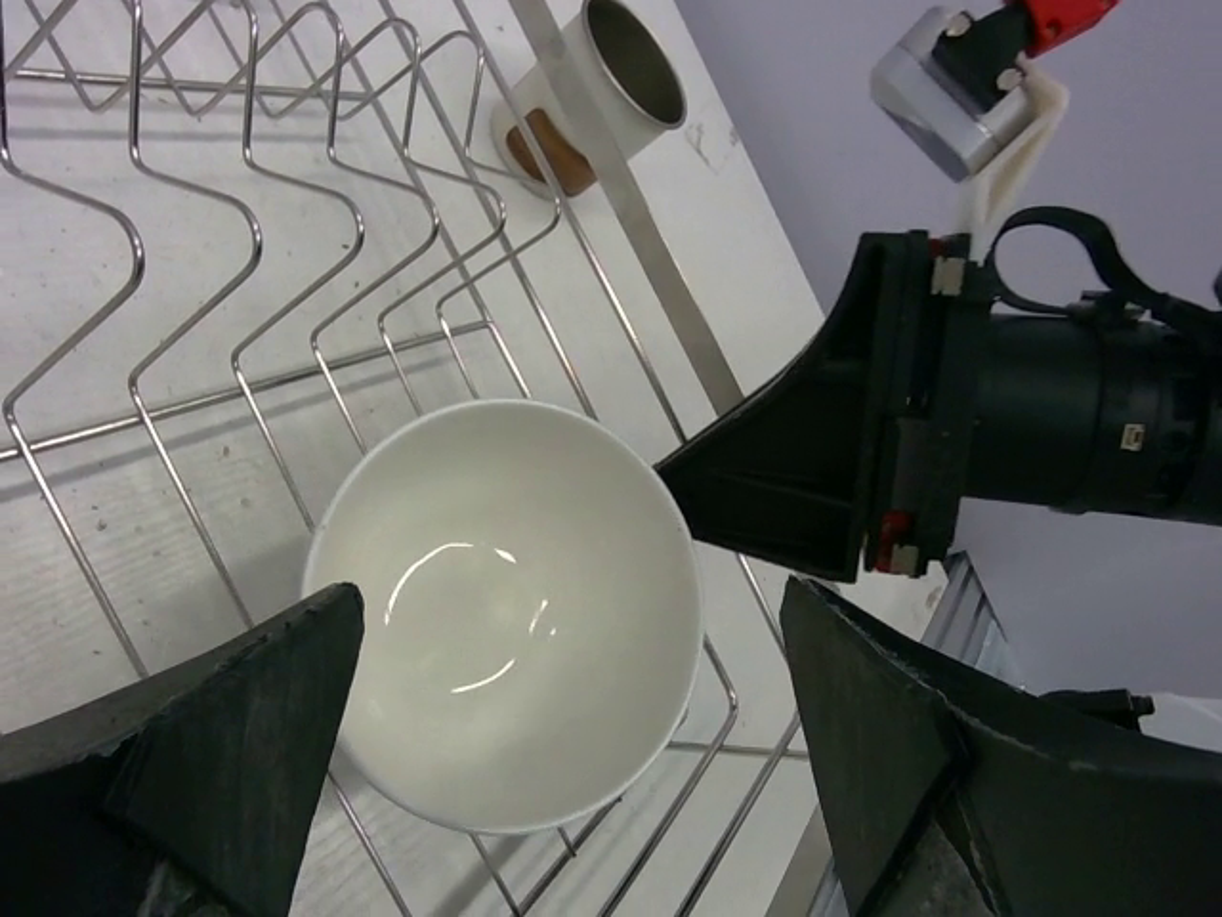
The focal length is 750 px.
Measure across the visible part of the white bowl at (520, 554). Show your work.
Physical span ≈ 11.2 cm
Edge pixels: (460, 405), (558, 824)
Span in pixels = √((558 - 460)² + (824 - 405)²) = 430 px
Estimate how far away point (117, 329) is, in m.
0.24
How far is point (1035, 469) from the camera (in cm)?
20.6
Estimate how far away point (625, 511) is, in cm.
23.0
